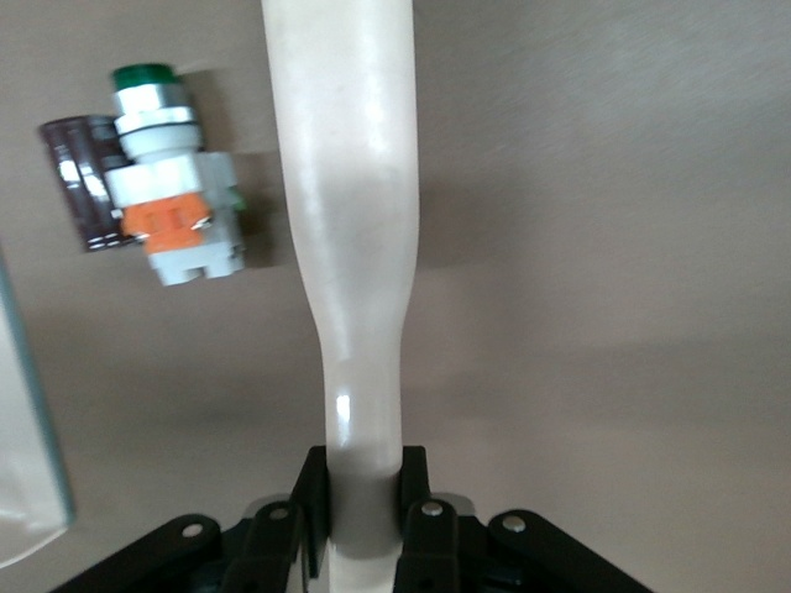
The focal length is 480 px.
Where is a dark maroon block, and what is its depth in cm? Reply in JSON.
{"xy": [79, 183], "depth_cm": 19.0}
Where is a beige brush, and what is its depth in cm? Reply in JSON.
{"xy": [352, 185], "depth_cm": 12.9}
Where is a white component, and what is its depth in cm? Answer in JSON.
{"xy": [167, 198], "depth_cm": 18.2}
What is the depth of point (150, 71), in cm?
17.7
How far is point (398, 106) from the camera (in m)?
0.129
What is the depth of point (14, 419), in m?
0.254
